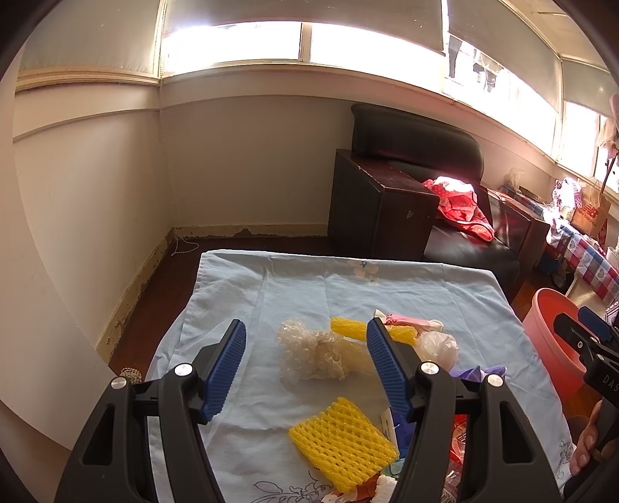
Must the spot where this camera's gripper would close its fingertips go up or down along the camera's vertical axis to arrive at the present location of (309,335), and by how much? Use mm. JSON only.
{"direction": "down", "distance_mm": 35}

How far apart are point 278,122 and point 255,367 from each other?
3.750 ft

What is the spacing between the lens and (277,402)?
0.20 meters

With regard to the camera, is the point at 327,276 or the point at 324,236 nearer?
the point at 327,276

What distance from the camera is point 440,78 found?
0.95m

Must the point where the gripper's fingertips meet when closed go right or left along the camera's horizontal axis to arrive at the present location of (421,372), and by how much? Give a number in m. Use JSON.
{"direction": "right", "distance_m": 0.040}

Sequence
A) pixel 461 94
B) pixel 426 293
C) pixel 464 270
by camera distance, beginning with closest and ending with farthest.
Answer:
pixel 426 293 → pixel 464 270 → pixel 461 94

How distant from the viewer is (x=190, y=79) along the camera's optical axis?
80.1 centimetres

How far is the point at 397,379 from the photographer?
0.07m

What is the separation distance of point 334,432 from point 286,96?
48.88 inches

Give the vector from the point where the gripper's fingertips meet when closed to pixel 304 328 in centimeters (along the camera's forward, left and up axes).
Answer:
(10.1, 0.3, -3.1)

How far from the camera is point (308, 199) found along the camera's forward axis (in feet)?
4.30

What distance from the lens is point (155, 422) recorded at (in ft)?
0.48

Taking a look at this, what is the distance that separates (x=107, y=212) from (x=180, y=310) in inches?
20.71

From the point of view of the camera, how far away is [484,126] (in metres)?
1.03

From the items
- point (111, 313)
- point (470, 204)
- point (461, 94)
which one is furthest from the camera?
point (461, 94)

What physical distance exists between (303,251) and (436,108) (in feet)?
3.76

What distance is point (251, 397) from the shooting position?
0.646 ft

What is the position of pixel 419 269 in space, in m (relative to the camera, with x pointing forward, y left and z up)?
(0.367, -0.186, -0.010)

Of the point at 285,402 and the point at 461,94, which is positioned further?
the point at 461,94

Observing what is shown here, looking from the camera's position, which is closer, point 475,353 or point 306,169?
point 475,353

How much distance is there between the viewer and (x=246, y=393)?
0.656 ft

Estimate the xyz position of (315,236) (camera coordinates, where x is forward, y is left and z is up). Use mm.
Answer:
(1457, -50, 159)

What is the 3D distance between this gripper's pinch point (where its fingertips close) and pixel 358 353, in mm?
107

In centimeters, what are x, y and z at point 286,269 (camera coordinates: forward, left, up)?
(35.4, 3.2, -1.0)

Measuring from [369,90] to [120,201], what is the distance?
127.2cm

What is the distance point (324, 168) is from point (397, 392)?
1260 mm
